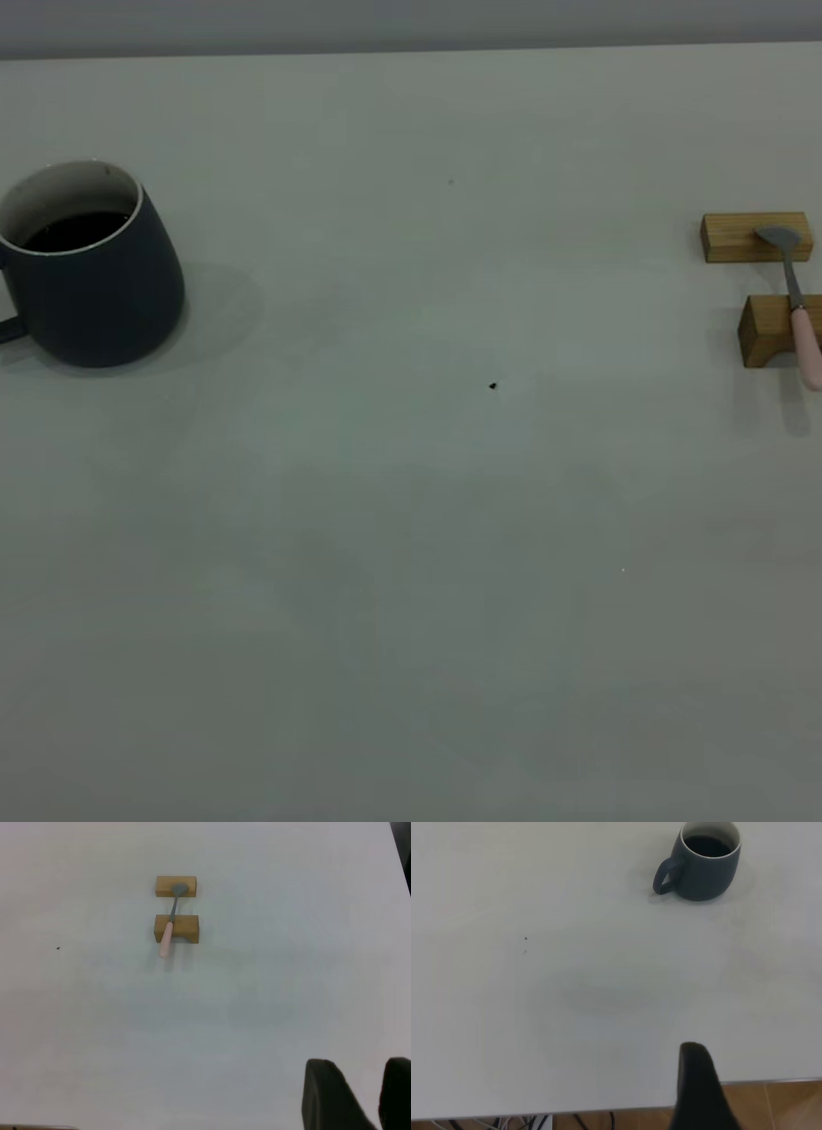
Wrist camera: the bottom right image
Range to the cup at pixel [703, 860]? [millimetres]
497mm
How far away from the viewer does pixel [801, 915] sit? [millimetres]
562mm
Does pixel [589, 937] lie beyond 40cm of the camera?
yes
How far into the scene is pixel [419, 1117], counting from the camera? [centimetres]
44.7cm
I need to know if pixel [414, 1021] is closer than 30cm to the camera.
no
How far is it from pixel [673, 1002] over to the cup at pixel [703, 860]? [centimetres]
18.3cm
